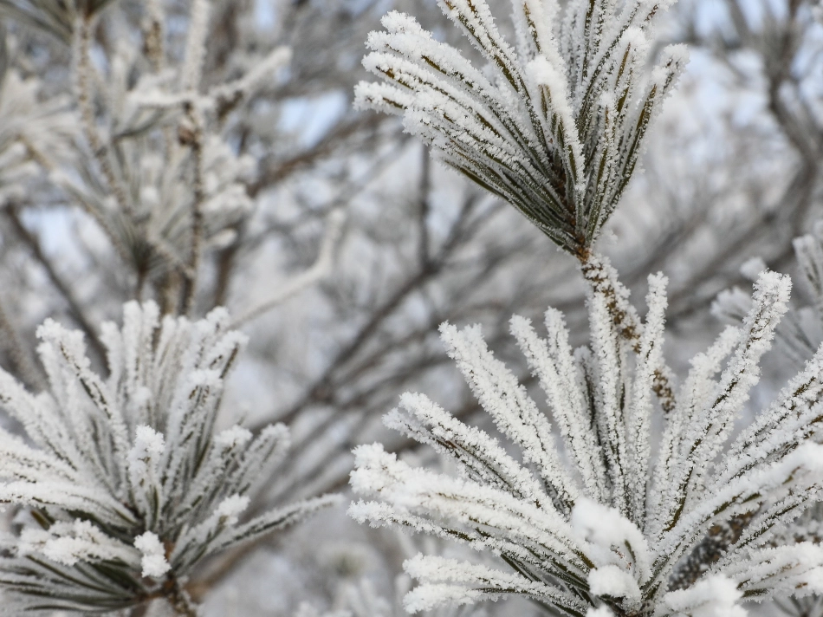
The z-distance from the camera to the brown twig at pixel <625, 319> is 7.6 in.
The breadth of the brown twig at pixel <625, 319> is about 0.2 in.
